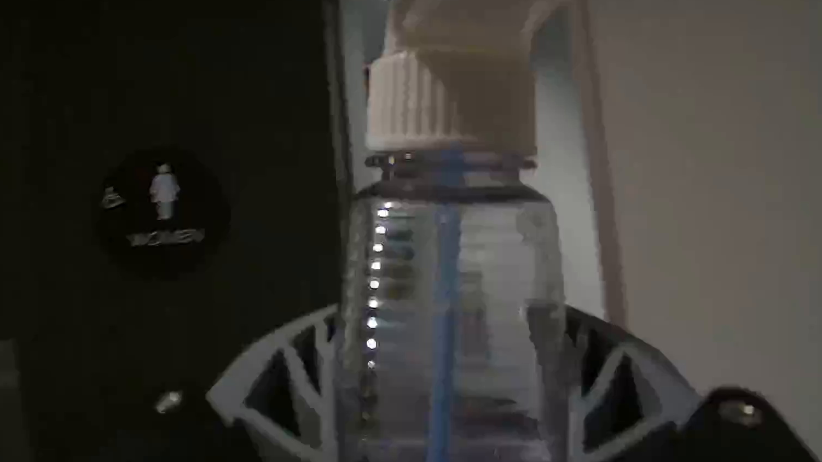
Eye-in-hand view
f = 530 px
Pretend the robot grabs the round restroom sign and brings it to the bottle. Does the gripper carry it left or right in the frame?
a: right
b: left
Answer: a
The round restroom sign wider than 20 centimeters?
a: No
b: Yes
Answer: b
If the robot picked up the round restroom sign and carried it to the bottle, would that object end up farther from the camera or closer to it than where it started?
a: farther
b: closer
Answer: b
